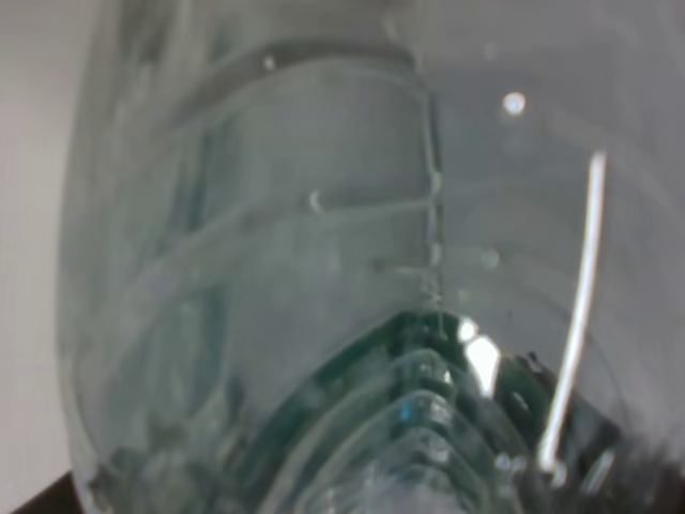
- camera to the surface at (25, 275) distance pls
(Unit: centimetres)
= 22.4
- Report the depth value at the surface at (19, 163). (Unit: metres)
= 0.211
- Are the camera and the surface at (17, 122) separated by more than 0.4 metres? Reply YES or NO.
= NO
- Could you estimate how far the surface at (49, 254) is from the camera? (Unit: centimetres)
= 23.2
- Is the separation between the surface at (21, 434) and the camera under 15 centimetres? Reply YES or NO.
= NO
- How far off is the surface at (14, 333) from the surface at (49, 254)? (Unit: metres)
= 0.029
